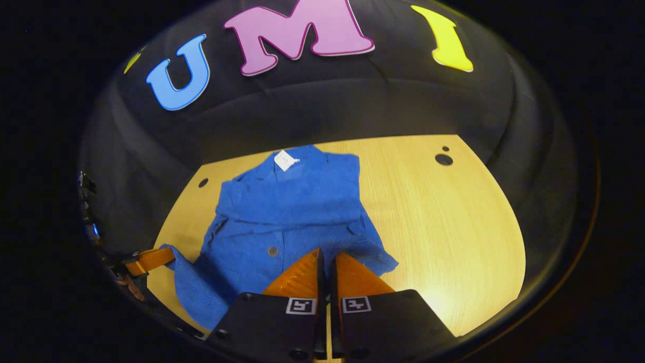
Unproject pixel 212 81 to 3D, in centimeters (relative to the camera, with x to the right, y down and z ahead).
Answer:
(-35.2, -36.9, 34.8)

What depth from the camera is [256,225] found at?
33.5 cm

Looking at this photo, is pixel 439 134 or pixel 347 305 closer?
pixel 347 305

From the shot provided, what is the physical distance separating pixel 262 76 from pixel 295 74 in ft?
0.314

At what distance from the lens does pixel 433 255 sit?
0.226m

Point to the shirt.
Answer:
[288, 212]

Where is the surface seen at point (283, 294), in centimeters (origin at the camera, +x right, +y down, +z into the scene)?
(-2.3, 7.3, 7.3)

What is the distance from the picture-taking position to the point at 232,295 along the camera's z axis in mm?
214

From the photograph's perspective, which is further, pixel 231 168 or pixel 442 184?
pixel 231 168

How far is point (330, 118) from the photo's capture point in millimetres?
482

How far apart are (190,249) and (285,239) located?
0.330m

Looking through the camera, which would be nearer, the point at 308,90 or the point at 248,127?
the point at 308,90

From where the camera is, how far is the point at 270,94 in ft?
1.364

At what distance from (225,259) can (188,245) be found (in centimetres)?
20.6

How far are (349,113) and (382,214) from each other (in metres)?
0.344

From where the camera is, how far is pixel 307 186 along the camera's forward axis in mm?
407

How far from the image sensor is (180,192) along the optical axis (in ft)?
2.097

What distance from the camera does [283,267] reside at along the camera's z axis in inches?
10.36
